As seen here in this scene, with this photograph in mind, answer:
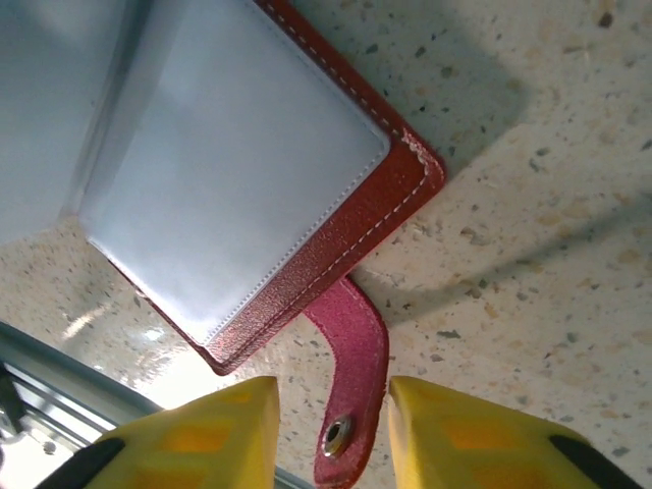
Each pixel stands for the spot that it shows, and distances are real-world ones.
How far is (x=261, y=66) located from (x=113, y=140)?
0.187 ft

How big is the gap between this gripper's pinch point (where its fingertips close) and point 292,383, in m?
0.051

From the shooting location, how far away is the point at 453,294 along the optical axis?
0.098 metres

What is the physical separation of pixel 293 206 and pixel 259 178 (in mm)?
11

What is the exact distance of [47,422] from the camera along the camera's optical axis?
28.5 cm

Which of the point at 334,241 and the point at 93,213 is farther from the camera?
the point at 93,213

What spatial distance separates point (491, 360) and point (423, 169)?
2.10 inches

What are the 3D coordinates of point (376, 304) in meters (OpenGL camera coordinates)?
(0.013, -0.015, -0.109)

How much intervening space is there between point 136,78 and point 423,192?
0.079m

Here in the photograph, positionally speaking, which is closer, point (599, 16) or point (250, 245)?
point (599, 16)

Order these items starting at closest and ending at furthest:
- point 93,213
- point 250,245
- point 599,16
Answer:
1. point 599,16
2. point 250,245
3. point 93,213

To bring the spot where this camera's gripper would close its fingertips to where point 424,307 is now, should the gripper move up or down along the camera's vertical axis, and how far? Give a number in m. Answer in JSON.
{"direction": "up", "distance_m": 0.020}

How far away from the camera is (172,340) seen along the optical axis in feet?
0.537

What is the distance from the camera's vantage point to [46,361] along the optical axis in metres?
0.248

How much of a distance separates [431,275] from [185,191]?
0.071 meters

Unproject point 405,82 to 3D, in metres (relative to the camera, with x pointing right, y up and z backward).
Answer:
(0.016, 0.034, -0.081)

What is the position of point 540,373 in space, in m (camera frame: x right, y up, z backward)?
(0.052, -0.030, -0.096)

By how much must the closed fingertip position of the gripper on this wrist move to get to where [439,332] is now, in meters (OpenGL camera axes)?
(0.028, 0.013, -0.011)

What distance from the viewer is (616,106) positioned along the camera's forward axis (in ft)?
0.223

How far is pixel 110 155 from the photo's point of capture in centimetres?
12.0

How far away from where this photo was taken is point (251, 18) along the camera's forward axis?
0.084 m

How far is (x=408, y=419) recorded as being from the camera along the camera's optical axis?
71mm

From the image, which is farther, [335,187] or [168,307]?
[168,307]

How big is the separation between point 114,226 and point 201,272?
0.037m

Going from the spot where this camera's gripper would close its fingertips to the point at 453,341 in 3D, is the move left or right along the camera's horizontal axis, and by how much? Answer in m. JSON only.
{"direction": "right", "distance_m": 0.031}

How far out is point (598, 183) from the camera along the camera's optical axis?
0.074 metres

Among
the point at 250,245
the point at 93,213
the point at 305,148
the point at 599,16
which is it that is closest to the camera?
the point at 599,16
